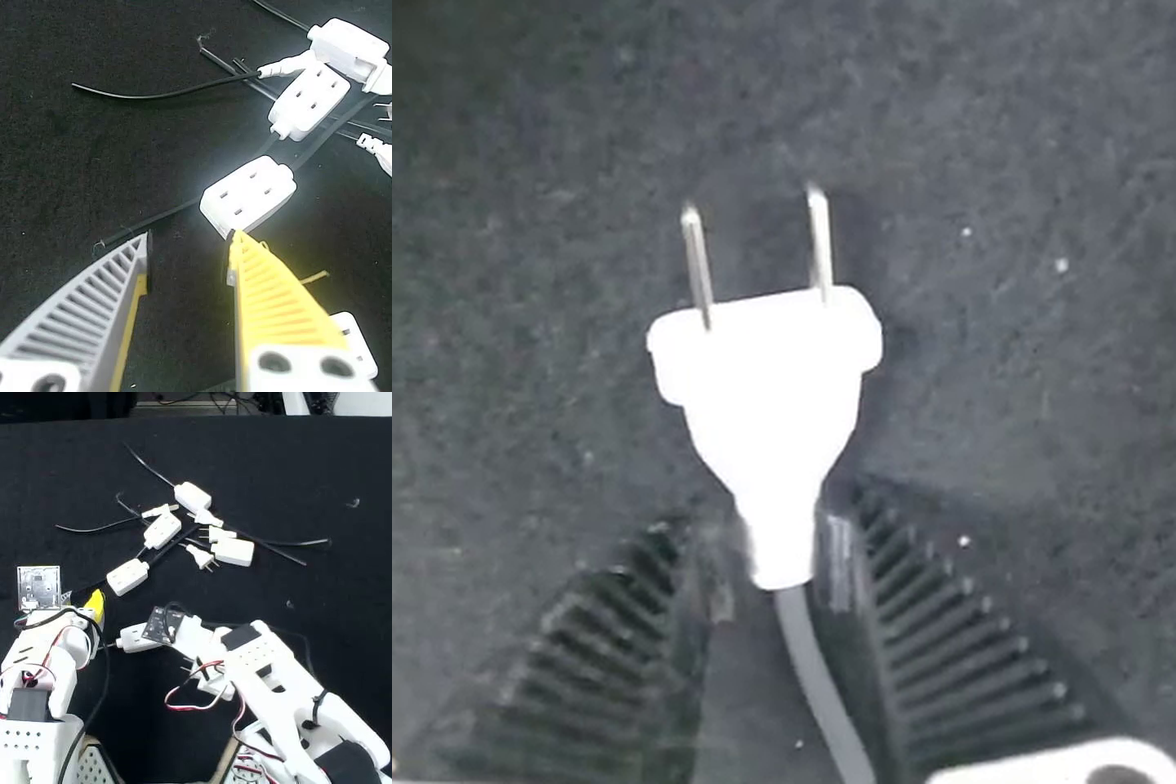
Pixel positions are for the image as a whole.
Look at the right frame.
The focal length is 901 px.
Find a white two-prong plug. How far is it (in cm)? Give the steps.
Position in the image: (766, 389)
Edges: (685, 420), (882, 334)
Apparent size = √((882 - 685)² + (420 - 334)²) = 215 px
Actual size ≈ 2.6 cm
Distance from the camera = focal length × actual size / apparent size = 901 × 2.6 / 215 = 10.9 cm
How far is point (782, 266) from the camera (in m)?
0.106
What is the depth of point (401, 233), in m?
0.104
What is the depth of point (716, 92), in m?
0.098
